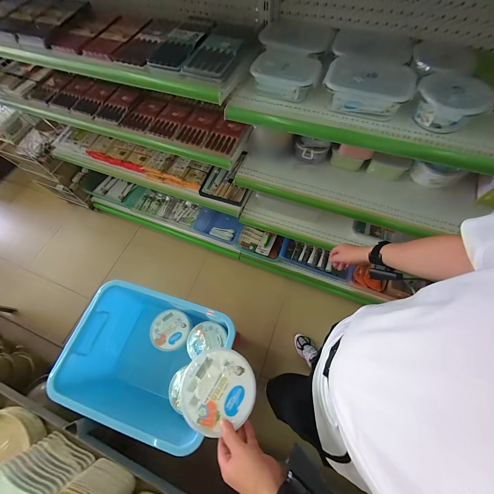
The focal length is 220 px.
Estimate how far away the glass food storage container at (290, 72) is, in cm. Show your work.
Edge pixels: (249, 69), (317, 83)
Actual size ~ 18.3 cm
Size in the image = sqrt((317 - 249)**2 + (83 - 69)**2) = 69 px
Distance = focal length * actual size / size in the image = 220 * 18.3 / 69 = 58.3 cm
